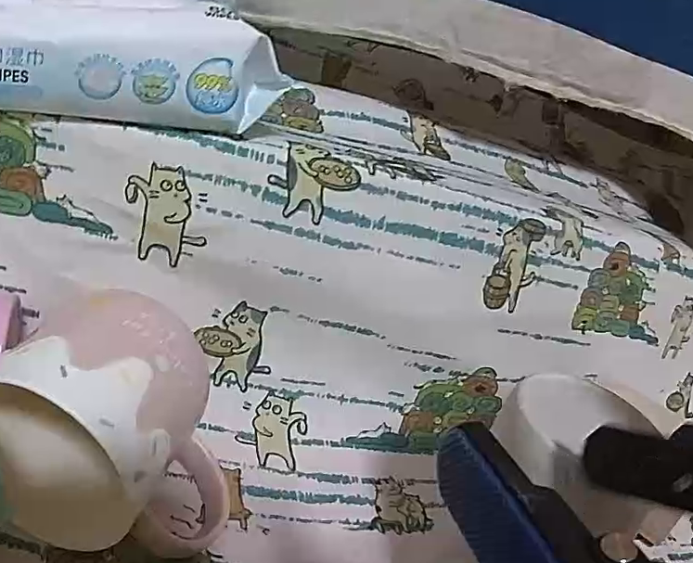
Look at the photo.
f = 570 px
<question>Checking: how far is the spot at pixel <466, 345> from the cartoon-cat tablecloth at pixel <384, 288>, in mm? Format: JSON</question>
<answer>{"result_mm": 70}</answer>
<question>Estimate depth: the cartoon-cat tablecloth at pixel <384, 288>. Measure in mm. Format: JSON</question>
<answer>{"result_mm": 308}</answer>
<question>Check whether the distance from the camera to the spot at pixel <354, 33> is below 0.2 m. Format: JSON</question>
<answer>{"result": false}</answer>
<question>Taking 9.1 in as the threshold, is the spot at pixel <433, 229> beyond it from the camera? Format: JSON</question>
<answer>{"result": true}</answer>
